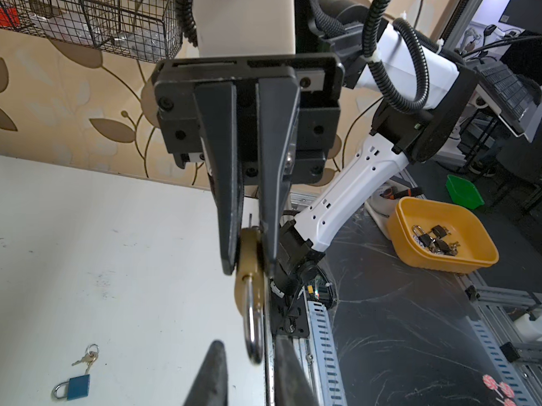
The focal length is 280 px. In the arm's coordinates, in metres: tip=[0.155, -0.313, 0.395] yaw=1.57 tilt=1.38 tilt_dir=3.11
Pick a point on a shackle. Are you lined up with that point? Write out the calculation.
Shackle: pixel (253, 332)
Where the gripper would land if lowered straight down: (250, 358)
Offset right in the picture ≈ 0.000 m
Offset up in the picture ≈ 0.004 m
Picture right, in the arm's axes = (cos(yaw), sin(yaw)) = (cos(1.57), sin(1.57)) = (0.001, 1.000)
Picture up, in the arm's axes = (-sin(yaw), cos(yaw)) = (-1.000, 0.001)
Move = offset right × picture right + offset up × picture up = 0.000 × (0.001, 1.000) + 0.004 × (-1.000, 0.001) = (-0.004, 0.000) m
Target = tip + move = (0.155, -0.313) + (-0.004, 0.000) = (0.151, -0.313) m
Length of the move = √((-0.004)² + 0.000²) = 0.004 m
Lined up (within 0.02 m)? 0.004 < 0.02, so yes
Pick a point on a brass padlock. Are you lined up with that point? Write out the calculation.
Brass padlock: pixel (249, 288)
Where the gripper would land if lowered straight down: (250, 358)
Offset right in the picture ≈ -0.002 m
Offset up in the picture ≈ 0.017 m
Picture right, in the arm's axes = (cos(yaw), sin(yaw)) = (cos(1.57), sin(1.57)) = (0.001, 1.000)
Picture up, in the arm's axes = (-sin(yaw), cos(yaw)) = (-1.000, 0.001)
Move = offset right × picture right + offset up × picture up = -0.002 × (0.001, 1.000) + 0.017 × (-1.000, 0.001) = (-0.017, -0.002) m
Target = tip + move = (0.155, -0.313) + (-0.017, -0.002) = (0.138, -0.315) m
Length of the move = √((-0.017)² + (-0.002)²) = 0.017 m
Lined up (within 0.02 m)? 0.017 < 0.02, so yes
